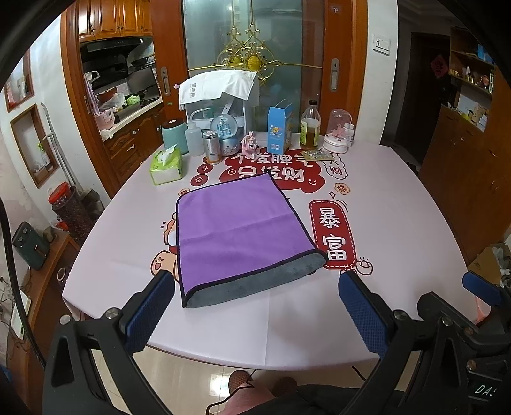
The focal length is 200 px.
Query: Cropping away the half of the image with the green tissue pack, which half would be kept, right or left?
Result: right
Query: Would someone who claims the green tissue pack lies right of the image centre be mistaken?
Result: yes
